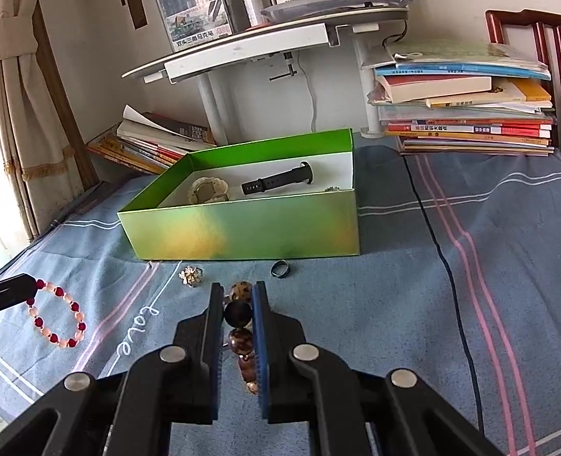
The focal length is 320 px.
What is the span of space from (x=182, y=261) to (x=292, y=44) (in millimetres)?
314

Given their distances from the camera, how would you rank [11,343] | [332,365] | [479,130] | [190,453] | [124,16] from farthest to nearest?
1. [124,16]
2. [479,130]
3. [11,343]
4. [190,453]
5. [332,365]

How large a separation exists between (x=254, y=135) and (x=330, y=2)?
0.418m

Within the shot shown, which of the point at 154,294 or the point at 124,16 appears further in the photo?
the point at 124,16

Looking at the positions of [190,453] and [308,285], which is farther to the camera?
[308,285]

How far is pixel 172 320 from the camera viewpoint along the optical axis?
0.284 metres

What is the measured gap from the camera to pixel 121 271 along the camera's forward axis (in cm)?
37.1

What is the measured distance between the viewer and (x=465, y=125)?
0.423m

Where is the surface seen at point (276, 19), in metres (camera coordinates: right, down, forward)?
(0.002, -0.313, 0.408)

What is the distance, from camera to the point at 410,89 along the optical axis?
1.316ft

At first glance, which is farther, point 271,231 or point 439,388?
point 271,231

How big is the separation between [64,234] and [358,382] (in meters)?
0.630

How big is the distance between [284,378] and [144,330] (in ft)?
0.824

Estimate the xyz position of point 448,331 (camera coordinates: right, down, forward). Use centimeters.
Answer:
(13.1, 8.0, 21.1)

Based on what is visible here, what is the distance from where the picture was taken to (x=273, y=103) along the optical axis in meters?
0.700

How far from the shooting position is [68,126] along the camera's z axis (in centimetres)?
57.7

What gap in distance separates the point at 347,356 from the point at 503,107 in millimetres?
423

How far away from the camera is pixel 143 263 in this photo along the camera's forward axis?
382 millimetres

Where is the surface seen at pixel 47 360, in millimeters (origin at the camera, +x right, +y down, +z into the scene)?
(-236, 145, 244)

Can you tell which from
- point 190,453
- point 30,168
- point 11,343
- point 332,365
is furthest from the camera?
point 30,168

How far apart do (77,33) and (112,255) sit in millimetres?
635

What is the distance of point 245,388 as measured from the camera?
8.25 inches

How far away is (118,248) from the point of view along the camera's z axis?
416 mm
